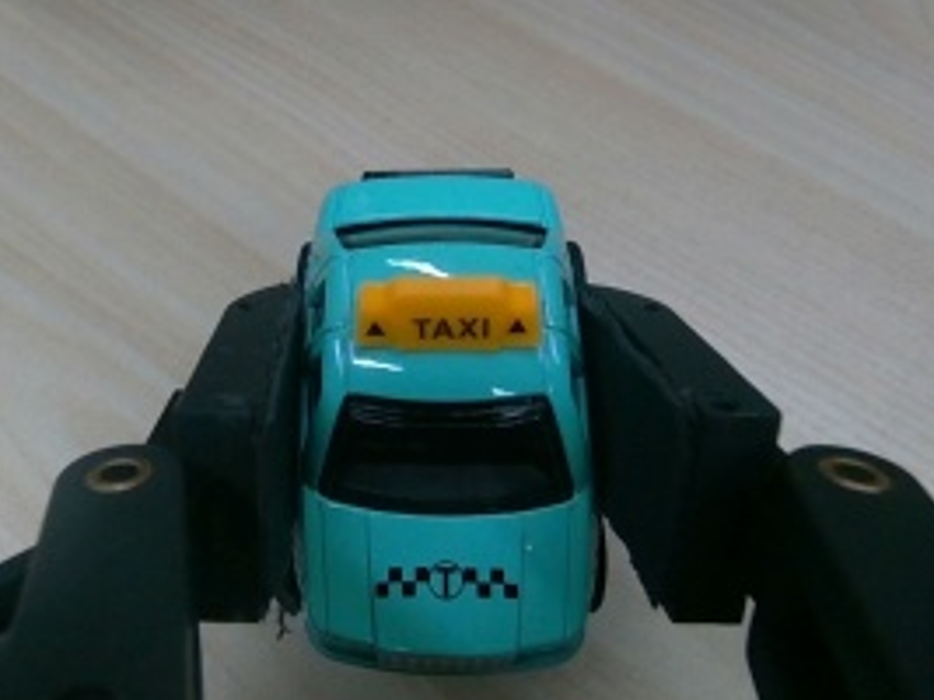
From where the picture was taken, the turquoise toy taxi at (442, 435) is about 8.3 centimeters away.
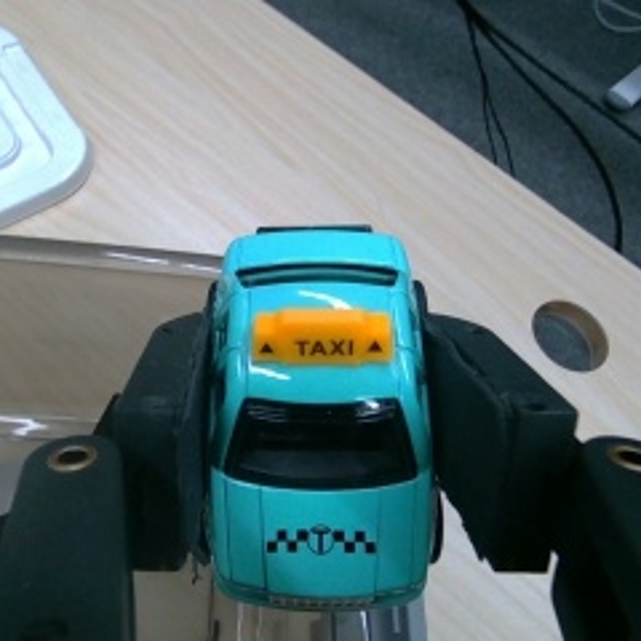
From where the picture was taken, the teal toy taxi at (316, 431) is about 8.4 centimeters away.
